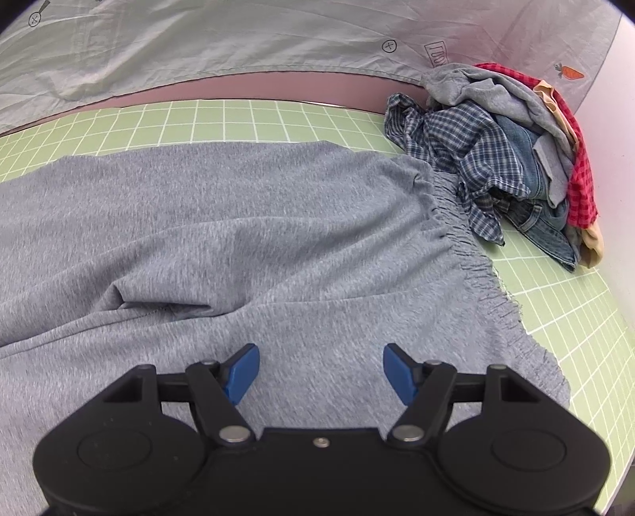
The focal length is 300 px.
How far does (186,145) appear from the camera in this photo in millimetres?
273

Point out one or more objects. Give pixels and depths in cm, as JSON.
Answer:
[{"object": "mat", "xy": [237, 118], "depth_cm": 33.8}, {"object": "pale grey sheet", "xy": [198, 47], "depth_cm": 30.0}]

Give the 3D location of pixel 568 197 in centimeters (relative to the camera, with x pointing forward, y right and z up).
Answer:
(30.1, 34.4, 11.2)

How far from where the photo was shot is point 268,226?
0.20m

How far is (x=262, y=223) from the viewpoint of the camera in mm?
201

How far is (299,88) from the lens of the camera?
0.40m

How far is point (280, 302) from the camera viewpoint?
0.19 metres

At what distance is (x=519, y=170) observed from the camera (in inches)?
10.70

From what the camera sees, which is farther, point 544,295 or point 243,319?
point 544,295

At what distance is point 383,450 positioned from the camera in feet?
0.17

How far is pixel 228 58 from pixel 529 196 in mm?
462

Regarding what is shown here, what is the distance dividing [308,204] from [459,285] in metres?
0.15

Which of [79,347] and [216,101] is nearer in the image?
[79,347]

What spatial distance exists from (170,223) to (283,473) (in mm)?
225

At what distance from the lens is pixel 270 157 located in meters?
0.29

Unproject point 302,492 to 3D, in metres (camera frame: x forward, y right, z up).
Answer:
(0.042, -0.004, -0.038)

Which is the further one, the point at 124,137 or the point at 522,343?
the point at 124,137

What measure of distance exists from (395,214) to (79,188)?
0.32 m
